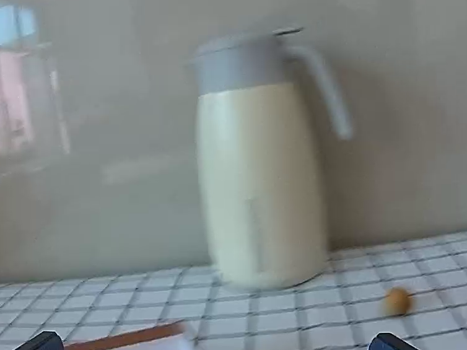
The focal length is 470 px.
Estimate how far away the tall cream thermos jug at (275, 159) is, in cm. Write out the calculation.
Actual size ≈ 26.9 cm
Edge pixels: (267, 34), (284, 286)
Apparent size = √((284 − 267)² + (286 − 34)²) = 253 px
Distance from the camera = focal length × actual size / apparent size = 470 × 26.9 / 253 = 50.0 cm
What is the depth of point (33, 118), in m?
0.61
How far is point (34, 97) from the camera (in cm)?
59.8
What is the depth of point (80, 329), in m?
0.48
